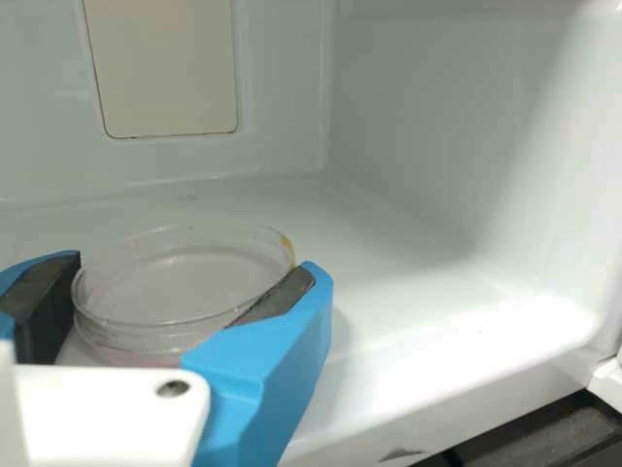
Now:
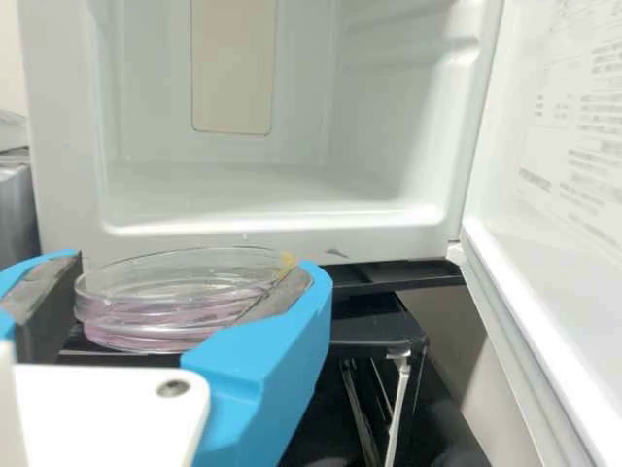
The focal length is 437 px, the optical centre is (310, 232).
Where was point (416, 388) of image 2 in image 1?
out of view
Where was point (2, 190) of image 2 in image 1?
out of view
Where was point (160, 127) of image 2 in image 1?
[51, 141]
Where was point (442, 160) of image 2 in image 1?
[595, 215]
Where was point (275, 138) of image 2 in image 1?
[245, 136]
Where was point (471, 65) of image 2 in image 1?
out of view
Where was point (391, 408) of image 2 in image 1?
out of view
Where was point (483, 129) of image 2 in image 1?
out of view
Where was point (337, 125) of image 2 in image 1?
[341, 109]
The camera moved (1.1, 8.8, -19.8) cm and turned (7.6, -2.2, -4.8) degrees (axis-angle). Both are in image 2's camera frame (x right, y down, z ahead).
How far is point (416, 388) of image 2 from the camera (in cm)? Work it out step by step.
Same point in image 1: out of view, so can't triangulate
Depth: about 35.0 cm
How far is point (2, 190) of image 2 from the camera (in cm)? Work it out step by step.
Same point in image 1: out of view, so can't triangulate
Depth: about 25.0 cm
